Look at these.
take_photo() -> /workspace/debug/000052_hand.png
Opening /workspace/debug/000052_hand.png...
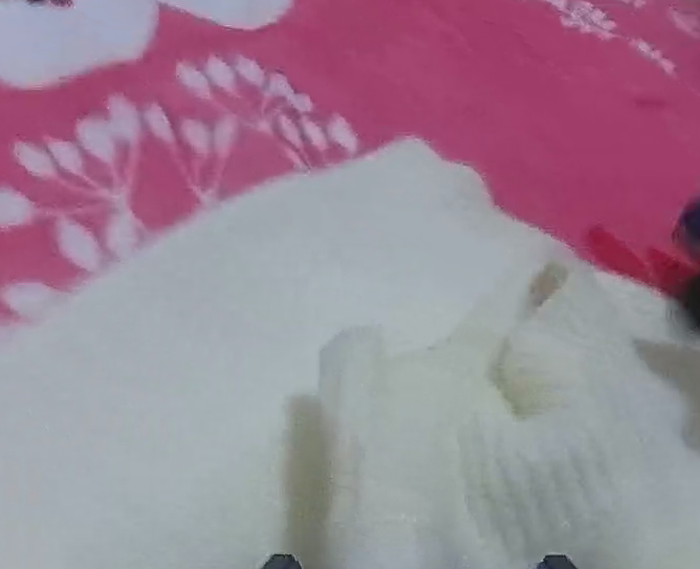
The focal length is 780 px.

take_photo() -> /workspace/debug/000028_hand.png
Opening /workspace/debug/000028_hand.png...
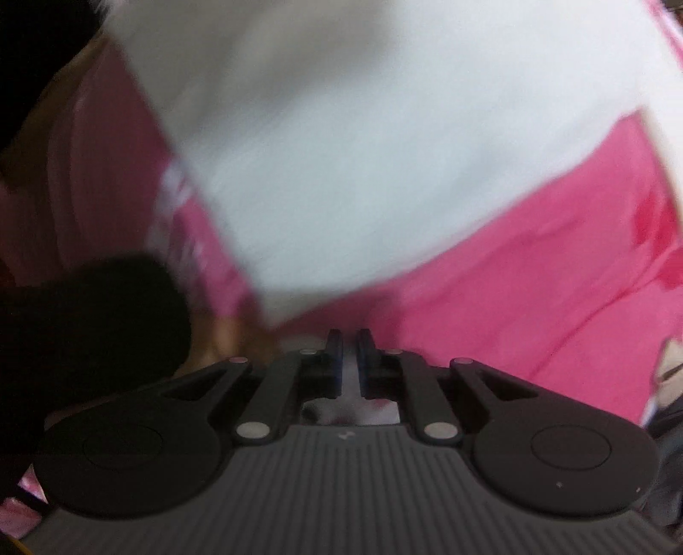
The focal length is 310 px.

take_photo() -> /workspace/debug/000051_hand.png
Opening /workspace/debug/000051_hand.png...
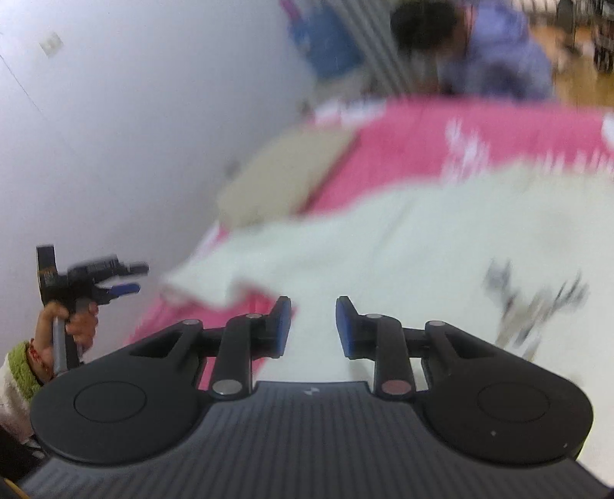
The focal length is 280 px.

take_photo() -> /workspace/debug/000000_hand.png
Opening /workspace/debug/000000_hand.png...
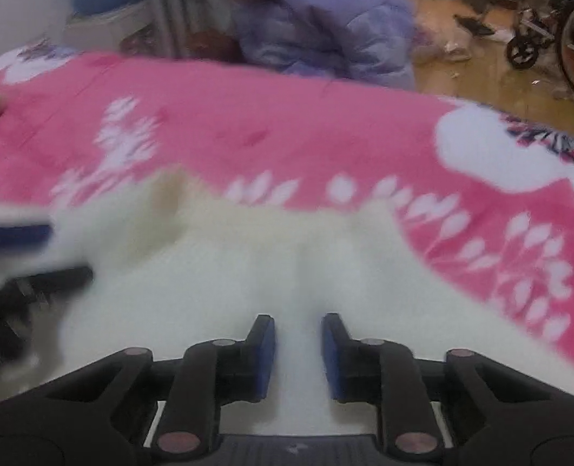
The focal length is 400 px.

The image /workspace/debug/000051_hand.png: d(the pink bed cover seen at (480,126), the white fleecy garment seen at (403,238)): 9.4 inches.
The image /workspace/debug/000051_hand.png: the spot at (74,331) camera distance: 11.8 inches.
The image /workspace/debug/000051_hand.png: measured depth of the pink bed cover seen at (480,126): 14.4 inches.
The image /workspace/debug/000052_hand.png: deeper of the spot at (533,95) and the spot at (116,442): The spot at (533,95).
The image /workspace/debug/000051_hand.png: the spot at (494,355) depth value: 2.5 inches.
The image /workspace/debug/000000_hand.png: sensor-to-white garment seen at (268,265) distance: 7.7 inches.
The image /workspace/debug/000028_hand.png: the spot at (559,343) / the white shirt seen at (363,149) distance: 6.6 inches.
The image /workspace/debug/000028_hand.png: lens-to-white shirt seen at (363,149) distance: 6.3 inches.
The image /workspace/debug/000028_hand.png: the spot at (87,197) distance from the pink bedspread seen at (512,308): 11.2 inches.
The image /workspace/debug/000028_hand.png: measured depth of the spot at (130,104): 6.7 inches.
